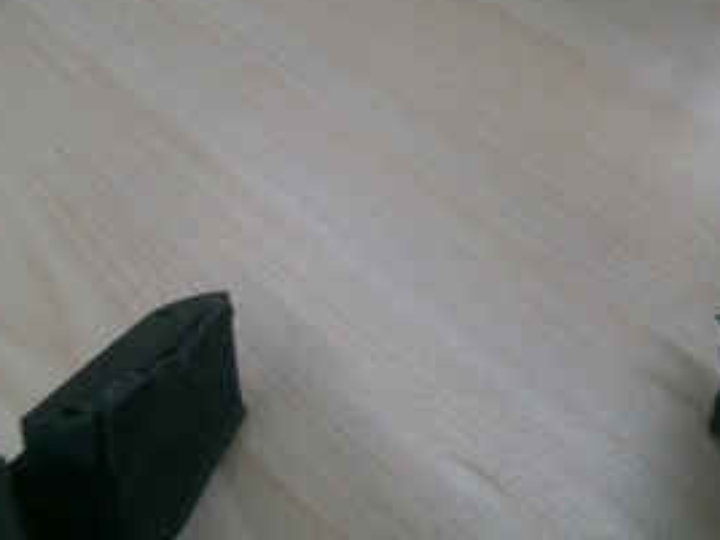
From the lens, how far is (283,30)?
155 millimetres

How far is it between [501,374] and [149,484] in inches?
2.45

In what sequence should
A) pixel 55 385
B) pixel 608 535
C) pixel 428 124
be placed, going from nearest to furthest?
pixel 608 535
pixel 55 385
pixel 428 124

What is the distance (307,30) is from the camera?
154 millimetres

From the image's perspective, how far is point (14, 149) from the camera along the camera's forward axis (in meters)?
0.142

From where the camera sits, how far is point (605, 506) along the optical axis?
92 mm

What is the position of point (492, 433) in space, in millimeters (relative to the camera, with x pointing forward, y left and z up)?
(100, -23, -29)

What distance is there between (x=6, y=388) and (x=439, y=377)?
0.079 meters

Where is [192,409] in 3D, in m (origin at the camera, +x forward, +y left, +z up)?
(0.076, 0.021, -0.018)

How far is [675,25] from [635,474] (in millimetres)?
116

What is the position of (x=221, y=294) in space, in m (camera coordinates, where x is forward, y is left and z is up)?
(0.088, 0.020, -0.004)

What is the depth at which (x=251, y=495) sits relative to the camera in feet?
0.326

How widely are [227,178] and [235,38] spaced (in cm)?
4.5

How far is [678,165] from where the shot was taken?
12.3 centimetres

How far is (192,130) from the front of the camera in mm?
140

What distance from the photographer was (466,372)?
106mm

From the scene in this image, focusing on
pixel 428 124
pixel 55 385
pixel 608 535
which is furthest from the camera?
pixel 428 124

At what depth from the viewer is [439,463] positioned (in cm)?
9.9

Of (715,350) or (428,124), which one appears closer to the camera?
(715,350)

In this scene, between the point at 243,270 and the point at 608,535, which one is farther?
the point at 243,270

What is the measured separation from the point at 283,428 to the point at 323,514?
1.6 centimetres

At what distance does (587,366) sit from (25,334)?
10.6 cm

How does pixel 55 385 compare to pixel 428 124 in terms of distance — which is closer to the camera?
pixel 55 385
